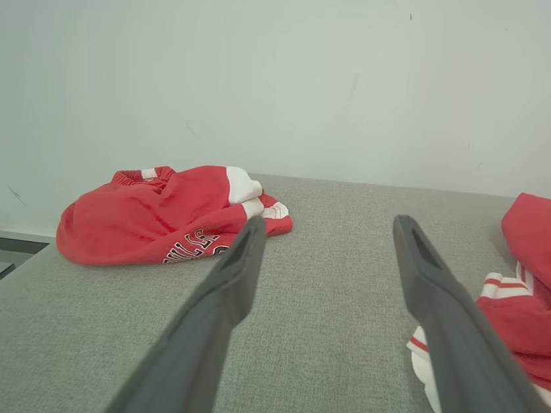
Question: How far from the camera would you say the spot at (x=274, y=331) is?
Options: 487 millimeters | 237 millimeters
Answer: 237 millimeters

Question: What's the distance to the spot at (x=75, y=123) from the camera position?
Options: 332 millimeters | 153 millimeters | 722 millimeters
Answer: 722 millimeters

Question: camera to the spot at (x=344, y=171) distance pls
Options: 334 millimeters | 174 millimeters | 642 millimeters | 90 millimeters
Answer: 642 millimeters

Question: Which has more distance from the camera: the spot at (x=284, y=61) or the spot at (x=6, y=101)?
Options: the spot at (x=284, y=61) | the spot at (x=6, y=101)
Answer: the spot at (x=6, y=101)

